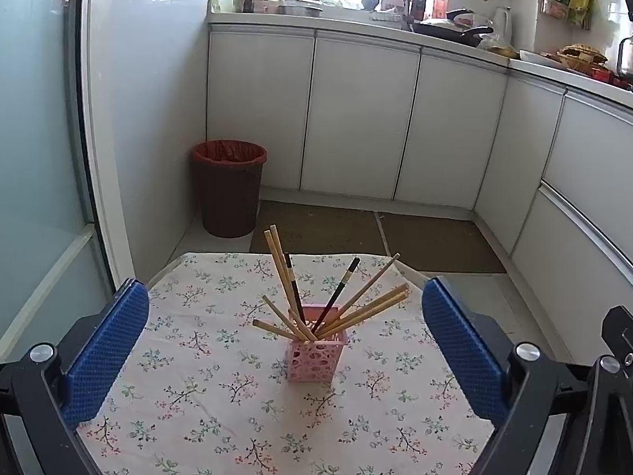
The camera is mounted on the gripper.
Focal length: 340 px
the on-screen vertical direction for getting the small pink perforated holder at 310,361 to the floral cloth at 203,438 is down
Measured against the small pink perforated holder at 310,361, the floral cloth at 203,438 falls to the left in the image.
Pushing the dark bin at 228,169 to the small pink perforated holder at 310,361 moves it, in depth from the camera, closer
